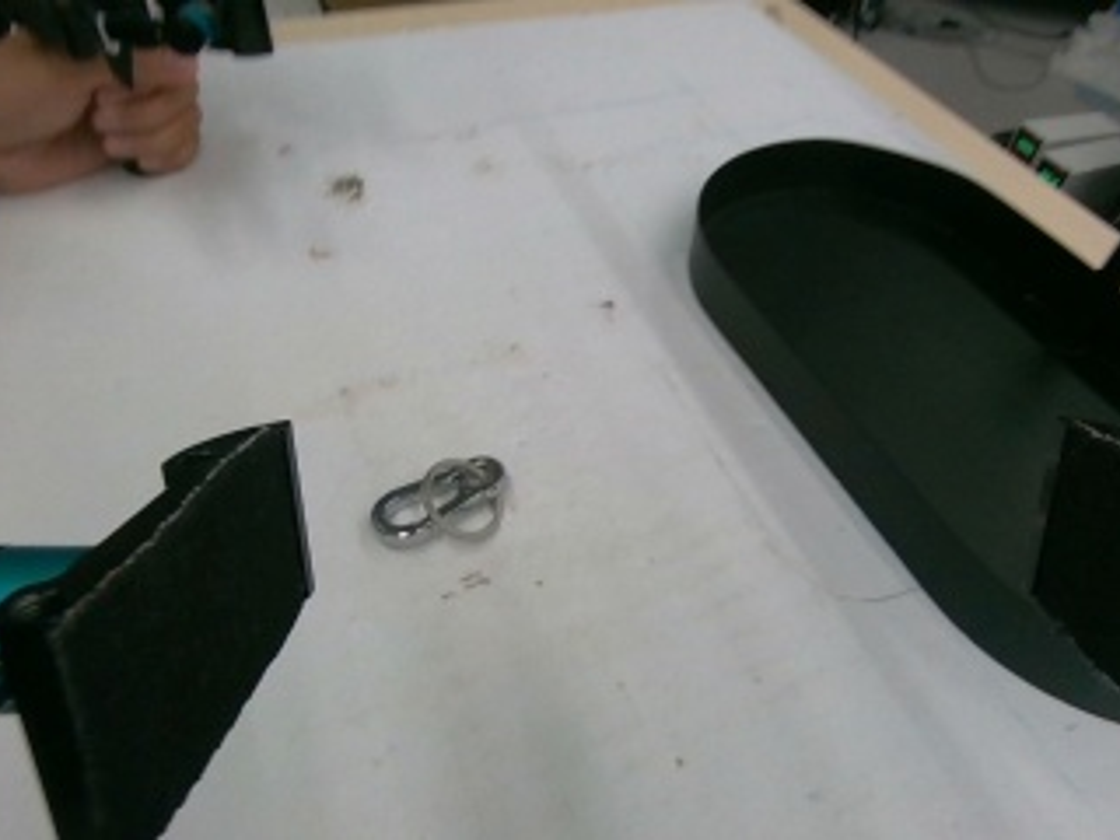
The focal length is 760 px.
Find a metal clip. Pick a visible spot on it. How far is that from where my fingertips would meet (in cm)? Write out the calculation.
Where the fingertips would meet: at (643, 477), depth ≈ 11.2 cm
Metal clip: at (456, 484), depth ≈ 26.6 cm
Forward = object depth - fingertip depth = 26.6 - 11.2 = 15.4 cm
Right of the fingertips ≈ -5.3 cm
Down from the fingertips ≈ 1.4 cm
Total distance = √(forward² + right² + down²) = √(15.4² + (-5.3)² + 1.4²) = 16.3 cm
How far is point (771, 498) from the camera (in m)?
0.275
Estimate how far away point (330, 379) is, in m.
0.301
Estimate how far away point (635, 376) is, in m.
0.311
